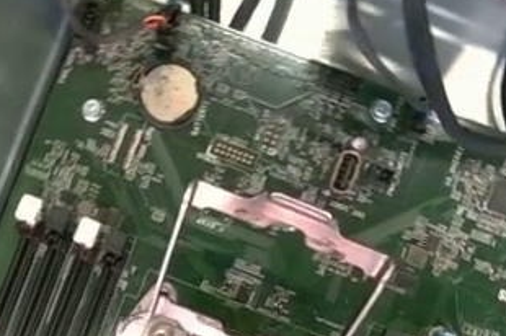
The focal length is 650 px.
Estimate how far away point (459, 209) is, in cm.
22.6
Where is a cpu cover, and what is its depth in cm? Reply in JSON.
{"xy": [292, 225], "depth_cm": 22.5}
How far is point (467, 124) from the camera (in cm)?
22.5
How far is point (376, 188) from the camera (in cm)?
22.6
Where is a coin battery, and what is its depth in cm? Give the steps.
Pixel: (167, 93)
Edge pixels: (169, 64), (169, 128)
Apparent span = 128 - 64 = 64 px
Physical span ≈ 2.2 cm
Distance = focal length · physical span / apparent span = 650 · 2.2 / 64 = 22.3 cm
